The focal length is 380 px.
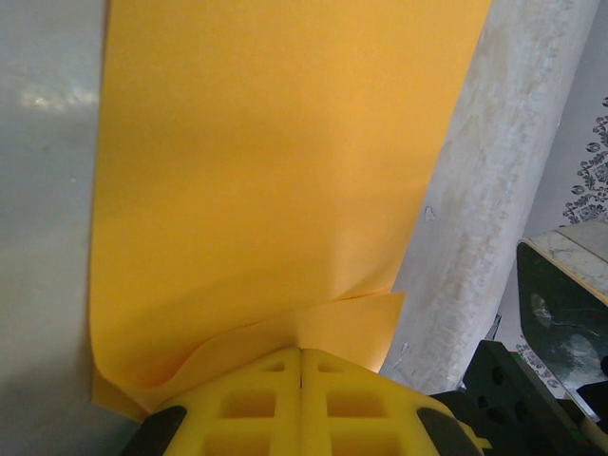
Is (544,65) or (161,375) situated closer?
(161,375)

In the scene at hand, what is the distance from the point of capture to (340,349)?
0.109 metres

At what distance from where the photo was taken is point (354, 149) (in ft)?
0.285

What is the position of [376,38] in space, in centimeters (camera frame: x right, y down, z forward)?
(1.7, -4.2, 8.1)

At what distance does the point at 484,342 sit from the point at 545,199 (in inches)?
19.49

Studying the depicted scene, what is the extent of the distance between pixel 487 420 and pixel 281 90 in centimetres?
12.4

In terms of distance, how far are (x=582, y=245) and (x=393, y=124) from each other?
57 millimetres

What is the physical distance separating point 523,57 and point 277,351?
0.724 feet

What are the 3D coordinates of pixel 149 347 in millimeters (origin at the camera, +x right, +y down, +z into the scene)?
(-24, 19, 61)

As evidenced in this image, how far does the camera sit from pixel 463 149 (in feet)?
0.546

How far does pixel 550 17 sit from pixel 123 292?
30.0cm

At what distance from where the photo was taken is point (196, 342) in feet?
0.228

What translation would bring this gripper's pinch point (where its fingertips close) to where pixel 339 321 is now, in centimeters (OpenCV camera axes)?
(1.1, -0.9, 1.1)

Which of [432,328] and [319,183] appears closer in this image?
[319,183]

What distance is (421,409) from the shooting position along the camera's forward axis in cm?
6.3

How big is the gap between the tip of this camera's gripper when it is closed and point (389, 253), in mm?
46

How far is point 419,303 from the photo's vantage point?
18.3 centimetres

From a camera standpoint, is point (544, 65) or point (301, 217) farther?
point (544, 65)

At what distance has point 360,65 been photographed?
7.9cm

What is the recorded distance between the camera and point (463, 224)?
21.0 cm

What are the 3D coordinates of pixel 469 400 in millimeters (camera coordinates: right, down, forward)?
(60, 59, 130)

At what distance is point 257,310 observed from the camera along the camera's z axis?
80 millimetres

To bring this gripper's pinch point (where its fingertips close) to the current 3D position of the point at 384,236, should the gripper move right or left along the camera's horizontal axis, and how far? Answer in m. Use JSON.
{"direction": "right", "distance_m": 0.025}

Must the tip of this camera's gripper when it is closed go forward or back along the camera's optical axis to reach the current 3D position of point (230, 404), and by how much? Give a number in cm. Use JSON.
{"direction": "back", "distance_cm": 2.3}

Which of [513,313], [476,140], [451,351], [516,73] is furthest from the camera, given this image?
[513,313]

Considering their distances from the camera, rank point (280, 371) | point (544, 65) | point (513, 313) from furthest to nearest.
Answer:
1. point (513, 313)
2. point (544, 65)
3. point (280, 371)
